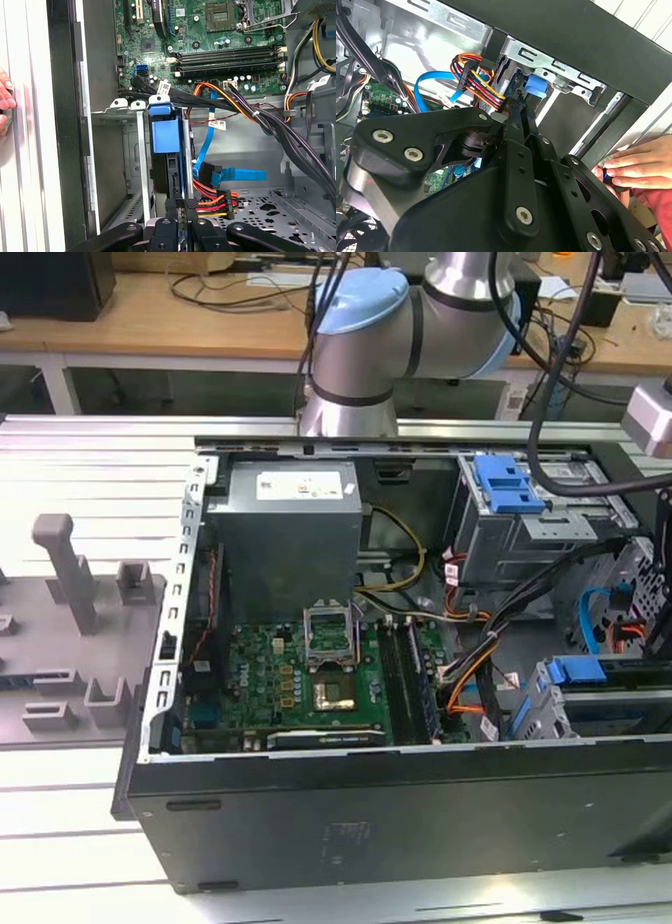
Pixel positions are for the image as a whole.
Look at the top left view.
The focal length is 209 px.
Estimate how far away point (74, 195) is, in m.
0.162
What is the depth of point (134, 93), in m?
0.265
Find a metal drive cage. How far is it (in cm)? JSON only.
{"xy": [141, 158], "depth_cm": 17.6}
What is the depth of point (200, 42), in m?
0.306
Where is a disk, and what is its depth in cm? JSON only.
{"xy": [167, 152], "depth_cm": 17.5}
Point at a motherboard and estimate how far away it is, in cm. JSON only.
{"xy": [210, 32], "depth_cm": 30.3}
